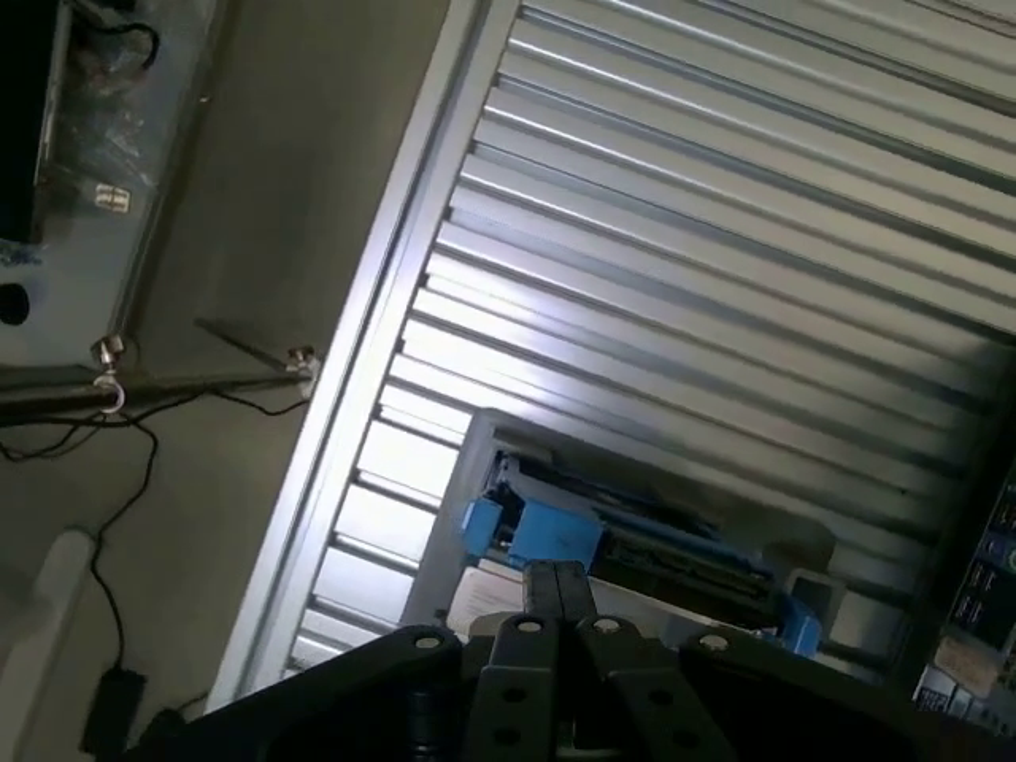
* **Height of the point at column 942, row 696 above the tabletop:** 0.019m
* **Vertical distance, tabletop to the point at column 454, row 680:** 0.258m
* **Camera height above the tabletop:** 0.356m
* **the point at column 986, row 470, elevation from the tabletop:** 0.017m
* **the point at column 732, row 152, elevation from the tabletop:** 0.000m
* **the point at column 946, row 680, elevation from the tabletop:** 0.020m
